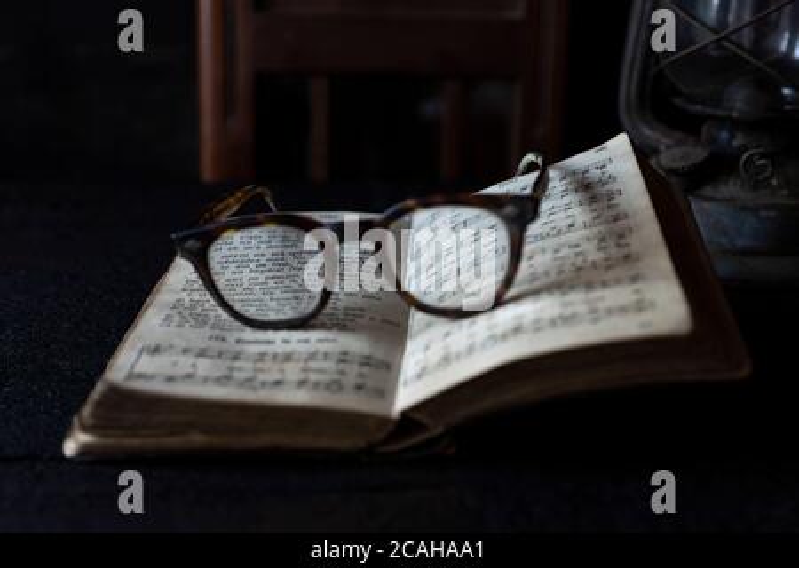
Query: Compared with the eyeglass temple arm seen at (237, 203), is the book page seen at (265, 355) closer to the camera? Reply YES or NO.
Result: YES
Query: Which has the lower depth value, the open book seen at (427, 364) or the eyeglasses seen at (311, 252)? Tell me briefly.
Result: The open book is nearer the lens.
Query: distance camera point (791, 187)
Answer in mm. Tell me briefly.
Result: The camera is 900 millimeters from point (791, 187).
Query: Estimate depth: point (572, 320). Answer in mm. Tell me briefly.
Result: It's 677 millimeters away.
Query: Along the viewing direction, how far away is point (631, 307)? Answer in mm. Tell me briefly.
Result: Roughly 675 millimeters from the viewpoint.
